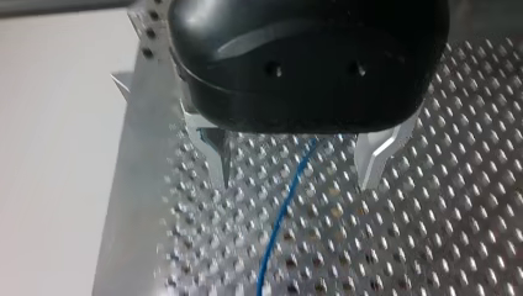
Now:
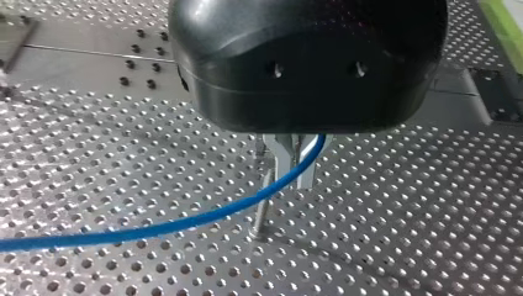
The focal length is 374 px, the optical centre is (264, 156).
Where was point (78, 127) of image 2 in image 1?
hidden
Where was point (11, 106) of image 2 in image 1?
hidden
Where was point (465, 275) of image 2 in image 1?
out of view
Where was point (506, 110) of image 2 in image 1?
out of view
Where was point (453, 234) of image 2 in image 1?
out of view
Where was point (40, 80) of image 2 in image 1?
hidden
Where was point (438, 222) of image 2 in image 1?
out of view
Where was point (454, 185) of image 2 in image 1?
out of view
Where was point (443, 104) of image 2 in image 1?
out of view
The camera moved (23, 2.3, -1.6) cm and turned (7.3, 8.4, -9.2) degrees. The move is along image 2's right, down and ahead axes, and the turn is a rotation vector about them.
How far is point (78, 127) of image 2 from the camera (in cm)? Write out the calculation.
In image 1: hidden, so can't triangulate
Depth by eye ≈ 39.0 cm
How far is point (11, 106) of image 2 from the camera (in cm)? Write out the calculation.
In image 1: hidden, so can't triangulate
Depth by eye ≈ 39.6 cm
